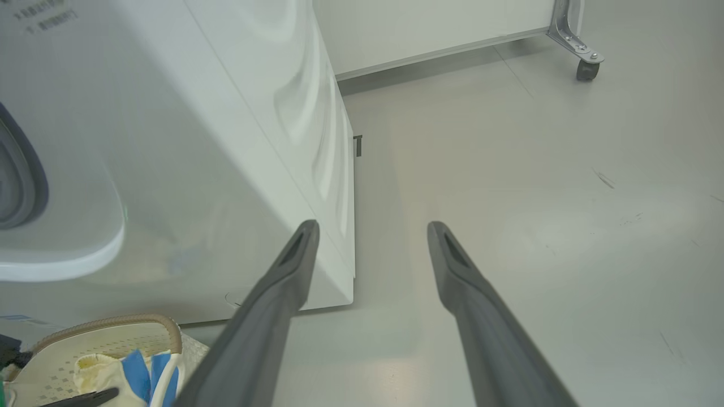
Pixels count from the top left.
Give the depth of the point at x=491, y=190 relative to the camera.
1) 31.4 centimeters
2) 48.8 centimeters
2
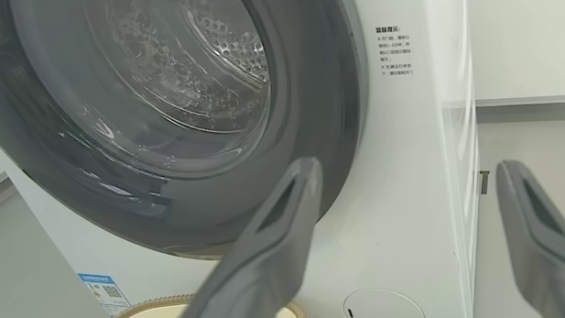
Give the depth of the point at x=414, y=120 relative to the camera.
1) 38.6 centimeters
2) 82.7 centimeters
1
